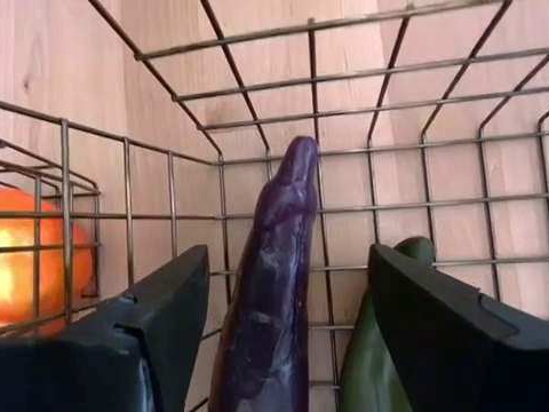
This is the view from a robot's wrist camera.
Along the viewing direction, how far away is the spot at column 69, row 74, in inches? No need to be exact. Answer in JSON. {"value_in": 8}
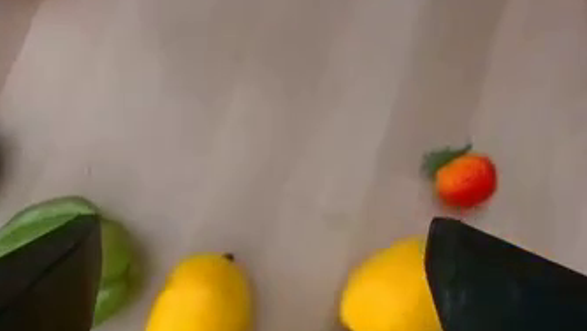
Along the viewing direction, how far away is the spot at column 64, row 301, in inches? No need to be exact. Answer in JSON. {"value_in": 4}
